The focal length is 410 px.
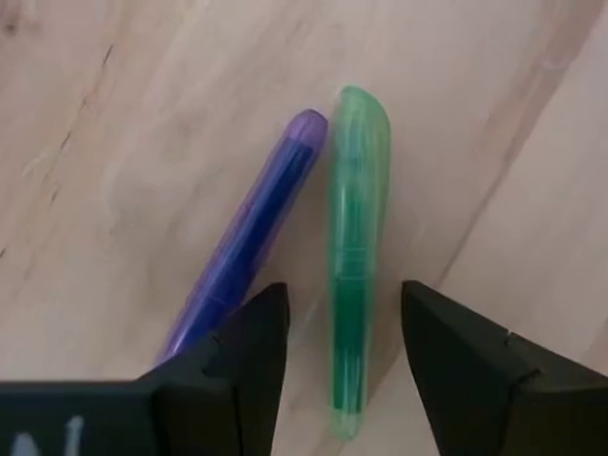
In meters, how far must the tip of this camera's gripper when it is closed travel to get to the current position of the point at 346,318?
0.010

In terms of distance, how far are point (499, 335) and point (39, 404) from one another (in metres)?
0.069

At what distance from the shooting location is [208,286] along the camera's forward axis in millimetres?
100

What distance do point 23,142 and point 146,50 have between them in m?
0.038

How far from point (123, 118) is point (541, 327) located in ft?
0.398

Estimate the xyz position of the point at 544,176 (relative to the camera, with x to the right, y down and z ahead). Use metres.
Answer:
(0.062, -0.013, 0.105)

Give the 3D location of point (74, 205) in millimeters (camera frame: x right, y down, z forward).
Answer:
(-58, -6, 104)

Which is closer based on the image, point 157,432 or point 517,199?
point 157,432

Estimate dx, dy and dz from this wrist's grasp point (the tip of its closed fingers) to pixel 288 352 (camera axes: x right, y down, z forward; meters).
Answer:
(-0.016, 0.013, -0.002)

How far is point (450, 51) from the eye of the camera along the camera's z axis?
102 mm

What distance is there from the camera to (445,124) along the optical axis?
0.104 metres

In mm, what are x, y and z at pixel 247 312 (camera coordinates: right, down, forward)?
(-12, 17, 85)

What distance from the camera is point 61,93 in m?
0.102

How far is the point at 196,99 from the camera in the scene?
102 mm

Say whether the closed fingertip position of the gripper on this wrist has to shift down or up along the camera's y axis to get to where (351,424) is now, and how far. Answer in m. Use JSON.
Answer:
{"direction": "down", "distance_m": 0.031}

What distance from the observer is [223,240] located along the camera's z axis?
0.103 metres

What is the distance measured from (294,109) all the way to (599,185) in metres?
0.082

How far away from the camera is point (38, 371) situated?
10.6 centimetres

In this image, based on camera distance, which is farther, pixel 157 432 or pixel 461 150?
pixel 461 150

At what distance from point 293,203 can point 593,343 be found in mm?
90

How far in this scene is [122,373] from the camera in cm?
10.7

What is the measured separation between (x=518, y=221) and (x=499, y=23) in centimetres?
5.0

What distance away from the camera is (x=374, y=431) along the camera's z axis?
109 mm

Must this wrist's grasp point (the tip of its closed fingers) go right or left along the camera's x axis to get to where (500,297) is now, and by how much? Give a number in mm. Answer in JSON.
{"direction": "right", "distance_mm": 40}
